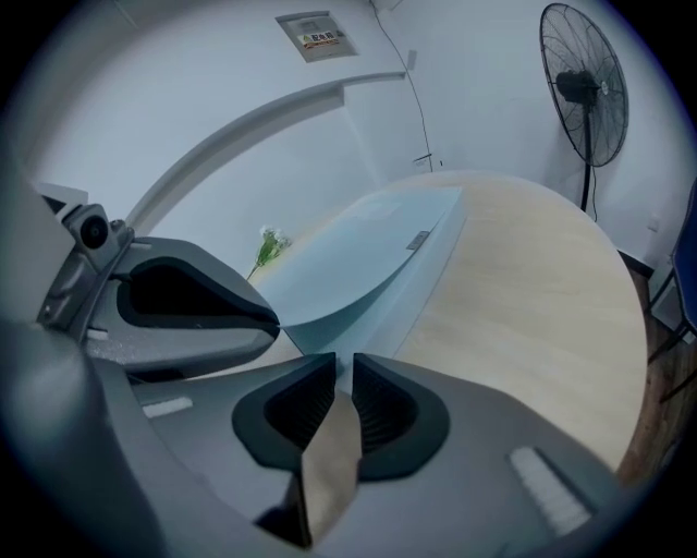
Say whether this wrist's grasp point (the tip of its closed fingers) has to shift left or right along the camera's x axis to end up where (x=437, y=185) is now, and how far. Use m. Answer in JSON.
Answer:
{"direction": "right", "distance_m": 0.265}

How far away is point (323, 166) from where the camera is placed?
1057 mm

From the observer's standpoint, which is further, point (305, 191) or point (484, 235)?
point (305, 191)

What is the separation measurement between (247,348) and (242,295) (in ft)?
0.103

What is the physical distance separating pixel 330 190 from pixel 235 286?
123.7 centimetres

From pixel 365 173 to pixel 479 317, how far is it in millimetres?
1366

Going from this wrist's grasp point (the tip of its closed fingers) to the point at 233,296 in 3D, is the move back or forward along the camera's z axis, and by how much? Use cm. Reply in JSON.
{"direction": "back", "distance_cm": 2.0}

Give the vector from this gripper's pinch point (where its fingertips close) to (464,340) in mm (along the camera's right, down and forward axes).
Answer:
(112, 4, 15)

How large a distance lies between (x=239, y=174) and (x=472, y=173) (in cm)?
122.6

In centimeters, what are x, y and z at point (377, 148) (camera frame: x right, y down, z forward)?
(24.2, -97.5, 107.0)

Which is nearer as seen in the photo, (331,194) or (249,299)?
(249,299)

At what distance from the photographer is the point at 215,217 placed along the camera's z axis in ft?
2.946

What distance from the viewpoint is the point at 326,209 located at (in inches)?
46.98

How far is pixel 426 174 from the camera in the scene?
506 millimetres

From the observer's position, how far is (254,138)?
2.639 ft

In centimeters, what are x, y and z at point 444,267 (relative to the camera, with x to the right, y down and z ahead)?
(12.5, -1.1, 19.0)

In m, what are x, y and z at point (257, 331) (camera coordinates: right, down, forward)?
(-0.051, 0.032, 0.086)

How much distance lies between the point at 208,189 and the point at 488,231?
135.6 cm

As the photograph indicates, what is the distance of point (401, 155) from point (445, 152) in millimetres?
460

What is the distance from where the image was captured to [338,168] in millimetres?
1099

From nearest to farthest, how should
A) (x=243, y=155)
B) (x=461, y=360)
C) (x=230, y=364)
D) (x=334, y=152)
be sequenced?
(x=230, y=364) < (x=461, y=360) < (x=243, y=155) < (x=334, y=152)

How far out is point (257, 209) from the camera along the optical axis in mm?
1003

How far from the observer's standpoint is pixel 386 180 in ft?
4.003

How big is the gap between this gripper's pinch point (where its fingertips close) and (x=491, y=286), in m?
0.171

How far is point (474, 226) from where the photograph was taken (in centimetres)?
21.5

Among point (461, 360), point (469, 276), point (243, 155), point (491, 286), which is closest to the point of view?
point (461, 360)

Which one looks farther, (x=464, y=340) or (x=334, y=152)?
(x=334, y=152)
